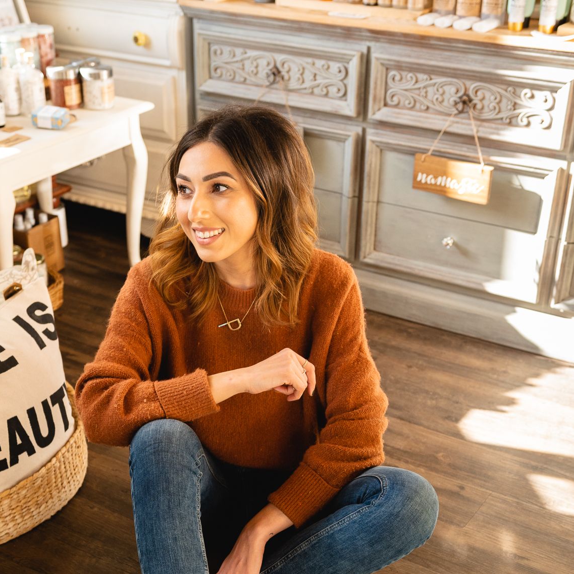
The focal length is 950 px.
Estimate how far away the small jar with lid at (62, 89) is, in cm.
275.6
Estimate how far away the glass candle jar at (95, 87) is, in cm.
277.3
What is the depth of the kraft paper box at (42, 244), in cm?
299.6
